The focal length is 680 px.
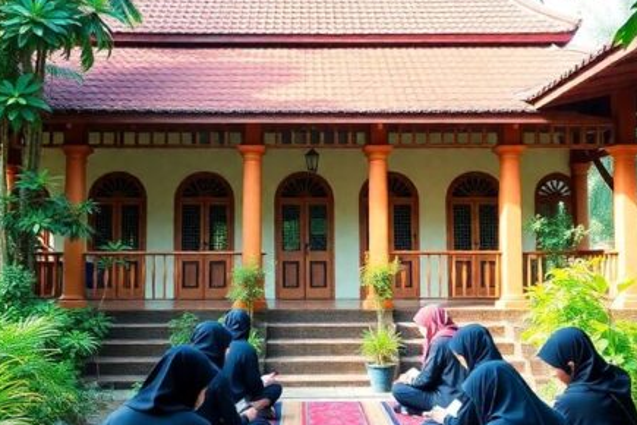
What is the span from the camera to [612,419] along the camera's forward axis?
3.89 metres

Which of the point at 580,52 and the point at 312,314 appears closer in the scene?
the point at 312,314

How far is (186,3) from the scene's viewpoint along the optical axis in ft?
50.0

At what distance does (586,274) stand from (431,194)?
5603 millimetres

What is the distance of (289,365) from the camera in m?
9.63

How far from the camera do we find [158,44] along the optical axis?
45.9 feet

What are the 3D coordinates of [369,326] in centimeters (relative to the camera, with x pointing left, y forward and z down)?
(-77, 1030, 171)

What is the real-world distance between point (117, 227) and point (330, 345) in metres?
5.28

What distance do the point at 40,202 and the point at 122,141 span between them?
5.83 ft

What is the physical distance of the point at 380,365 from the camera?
9150 millimetres

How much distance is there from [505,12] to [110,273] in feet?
32.5

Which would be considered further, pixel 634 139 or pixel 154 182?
pixel 154 182

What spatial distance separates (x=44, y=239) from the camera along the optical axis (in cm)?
1171

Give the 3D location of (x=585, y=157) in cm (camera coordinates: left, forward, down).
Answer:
(-515, 1325, -106)

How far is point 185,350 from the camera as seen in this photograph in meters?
3.17

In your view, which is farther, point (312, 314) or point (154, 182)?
point (154, 182)

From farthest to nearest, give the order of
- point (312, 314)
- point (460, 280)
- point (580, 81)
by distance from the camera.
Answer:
point (460, 280)
point (312, 314)
point (580, 81)

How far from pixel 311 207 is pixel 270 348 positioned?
399cm

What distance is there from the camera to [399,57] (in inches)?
534

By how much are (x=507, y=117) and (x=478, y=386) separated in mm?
7840

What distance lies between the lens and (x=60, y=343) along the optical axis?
8336mm

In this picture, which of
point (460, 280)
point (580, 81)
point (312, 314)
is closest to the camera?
point (580, 81)

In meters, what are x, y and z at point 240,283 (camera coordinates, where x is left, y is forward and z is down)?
(1.14, 9.98, 1.04)
